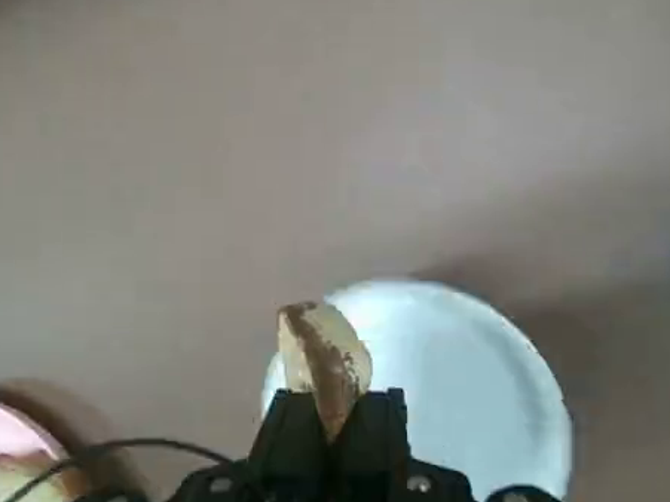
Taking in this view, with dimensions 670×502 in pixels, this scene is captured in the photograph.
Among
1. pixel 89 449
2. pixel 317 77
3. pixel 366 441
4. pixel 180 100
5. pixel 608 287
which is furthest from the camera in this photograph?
pixel 89 449

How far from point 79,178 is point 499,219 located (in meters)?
0.291

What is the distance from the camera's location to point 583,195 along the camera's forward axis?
31.5 cm

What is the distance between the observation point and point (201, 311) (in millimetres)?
399

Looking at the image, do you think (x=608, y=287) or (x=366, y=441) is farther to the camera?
(x=608, y=287)

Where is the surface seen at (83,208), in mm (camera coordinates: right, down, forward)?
(-177, -30, 418)

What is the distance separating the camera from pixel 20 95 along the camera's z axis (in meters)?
0.423

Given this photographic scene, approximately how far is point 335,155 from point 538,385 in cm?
18.3

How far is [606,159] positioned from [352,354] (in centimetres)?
23.3

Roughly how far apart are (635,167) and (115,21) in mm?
343

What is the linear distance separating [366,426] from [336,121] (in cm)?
25.7

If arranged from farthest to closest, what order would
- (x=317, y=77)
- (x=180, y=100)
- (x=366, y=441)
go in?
(x=180, y=100) → (x=317, y=77) → (x=366, y=441)

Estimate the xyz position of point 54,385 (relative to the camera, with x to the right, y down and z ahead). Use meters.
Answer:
(-0.209, 0.100, 0.445)

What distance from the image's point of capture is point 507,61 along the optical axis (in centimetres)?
31.8

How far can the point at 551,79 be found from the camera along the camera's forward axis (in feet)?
1.024

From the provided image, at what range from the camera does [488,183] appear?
330mm

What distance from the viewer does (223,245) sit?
0.388 metres

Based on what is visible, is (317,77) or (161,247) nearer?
(317,77)

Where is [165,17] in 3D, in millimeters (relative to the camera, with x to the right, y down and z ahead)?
(-111, -154, 381)

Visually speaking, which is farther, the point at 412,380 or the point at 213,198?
the point at 213,198

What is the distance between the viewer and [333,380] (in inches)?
5.40

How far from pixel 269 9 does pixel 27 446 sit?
1.204 feet

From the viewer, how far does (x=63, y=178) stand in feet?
1.379
